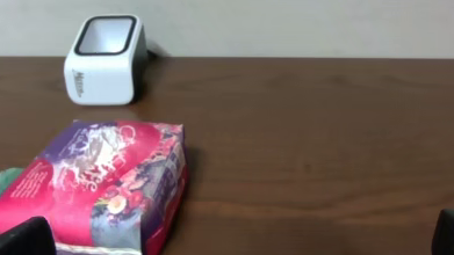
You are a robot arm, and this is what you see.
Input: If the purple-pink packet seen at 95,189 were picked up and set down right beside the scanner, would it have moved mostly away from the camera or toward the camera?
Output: away from the camera
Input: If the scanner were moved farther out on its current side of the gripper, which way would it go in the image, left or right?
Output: left
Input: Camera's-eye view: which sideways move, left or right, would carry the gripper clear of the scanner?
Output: right
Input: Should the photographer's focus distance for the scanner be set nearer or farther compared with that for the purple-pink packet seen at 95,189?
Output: farther
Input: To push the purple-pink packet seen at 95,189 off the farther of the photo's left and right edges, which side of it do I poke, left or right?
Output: left
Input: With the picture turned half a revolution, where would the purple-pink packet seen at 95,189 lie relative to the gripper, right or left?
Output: right
